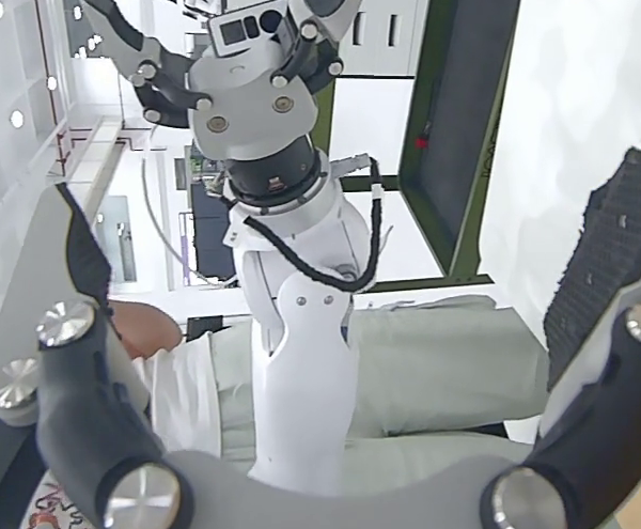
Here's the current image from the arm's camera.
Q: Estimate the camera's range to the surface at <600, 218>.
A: 3.6in
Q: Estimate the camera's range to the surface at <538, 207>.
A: 17.6in
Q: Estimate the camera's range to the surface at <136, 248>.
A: 233.8in
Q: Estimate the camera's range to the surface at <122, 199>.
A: 239.8in
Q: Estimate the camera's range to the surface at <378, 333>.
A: 29.2in
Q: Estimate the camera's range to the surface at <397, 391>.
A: 27.9in
